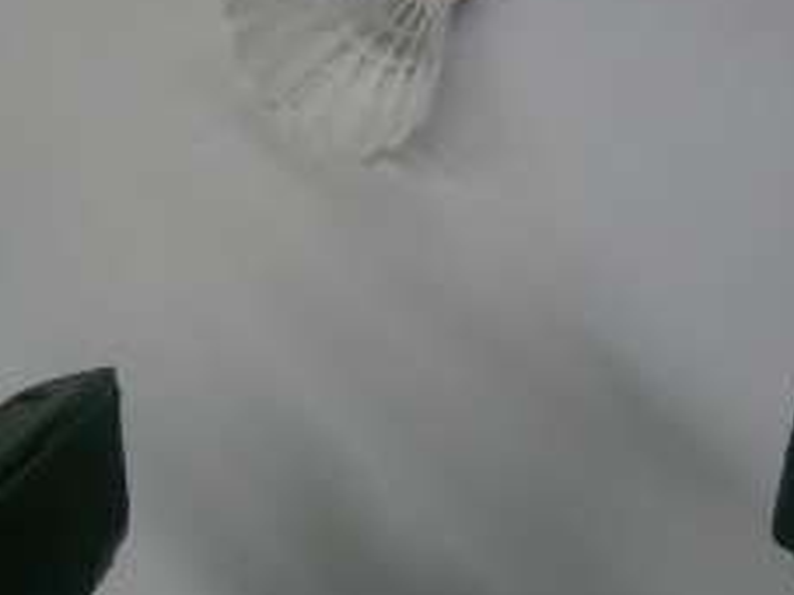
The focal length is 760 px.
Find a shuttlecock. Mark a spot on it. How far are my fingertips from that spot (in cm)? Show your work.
Where the fingertips would meet: pixel (432, 425), depth ~ 11.2 cm
Shuttlecock: pixel (351, 29), depth ~ 22.8 cm
Ahead = object depth - fingertip depth = 22.8 - 11.2 = 11.6 cm
Right of the fingertips ~ -1.5 cm
Down from the fingertips ~ -11.1 cm
Straight-line distance = sqrt(ahead**2 + right**2 + down**2) = sqrt(11.6**2 + (-1.5)**2 + (-11.1)**2) = 16.1 cm
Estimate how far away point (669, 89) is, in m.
0.22
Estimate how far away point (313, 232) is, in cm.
20.3
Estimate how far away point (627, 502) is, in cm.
17.6
